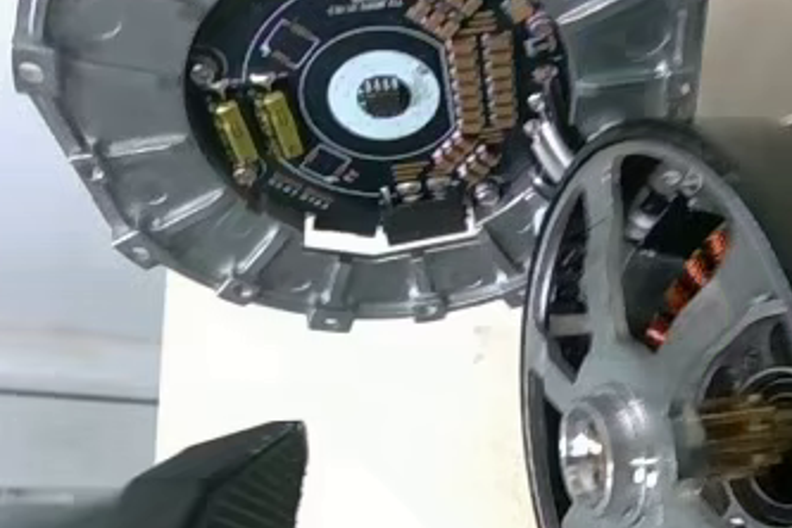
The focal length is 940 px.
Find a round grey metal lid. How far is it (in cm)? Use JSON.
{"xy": [324, 177], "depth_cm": 14.9}
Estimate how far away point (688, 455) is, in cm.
11.5
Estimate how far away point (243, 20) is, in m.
0.127
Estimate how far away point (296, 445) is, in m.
0.098
